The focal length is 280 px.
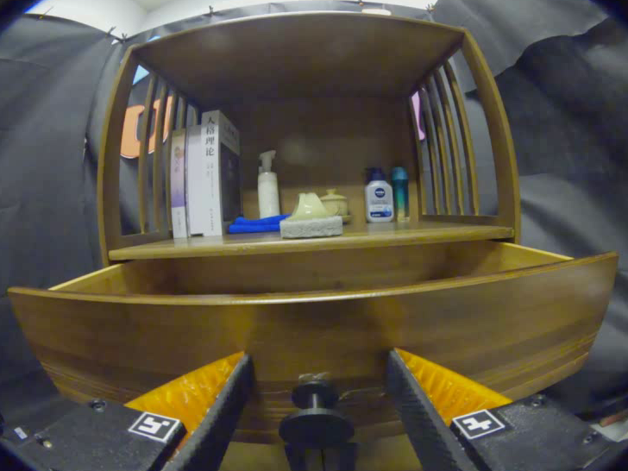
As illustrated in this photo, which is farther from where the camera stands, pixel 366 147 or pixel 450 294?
pixel 366 147

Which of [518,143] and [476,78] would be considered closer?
[476,78]

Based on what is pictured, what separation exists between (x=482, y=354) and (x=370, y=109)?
2.133 ft

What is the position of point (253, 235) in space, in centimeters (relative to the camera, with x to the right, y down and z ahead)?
(-9.6, -0.1, 43.3)

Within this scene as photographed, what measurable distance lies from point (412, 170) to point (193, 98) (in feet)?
1.828

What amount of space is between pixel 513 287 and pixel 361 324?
3.94 inches

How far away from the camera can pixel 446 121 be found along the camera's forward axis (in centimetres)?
41.8

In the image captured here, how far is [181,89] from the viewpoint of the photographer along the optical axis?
463 millimetres

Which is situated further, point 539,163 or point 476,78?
point 539,163

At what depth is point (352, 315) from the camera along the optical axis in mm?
135

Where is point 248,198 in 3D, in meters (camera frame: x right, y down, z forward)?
(-0.154, -0.099, 0.633)

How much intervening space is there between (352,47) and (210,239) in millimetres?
450

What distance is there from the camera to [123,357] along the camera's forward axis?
0.135 meters

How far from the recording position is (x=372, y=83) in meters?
0.524

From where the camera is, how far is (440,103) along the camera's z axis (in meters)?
0.445

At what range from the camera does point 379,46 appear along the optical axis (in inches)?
14.37

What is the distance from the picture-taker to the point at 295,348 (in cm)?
13.5

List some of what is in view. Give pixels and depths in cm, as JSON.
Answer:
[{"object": "blue cloth", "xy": [256, 225], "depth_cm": 48.7}, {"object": "small lidded jar", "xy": [334, 202], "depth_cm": 55.6}, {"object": "white pump bottle", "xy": [267, 186], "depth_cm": 58.1}, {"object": "wooden countertop", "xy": [433, 234], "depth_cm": 29.5}, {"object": "wooden drawer", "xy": [450, 329], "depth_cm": 13.7}]
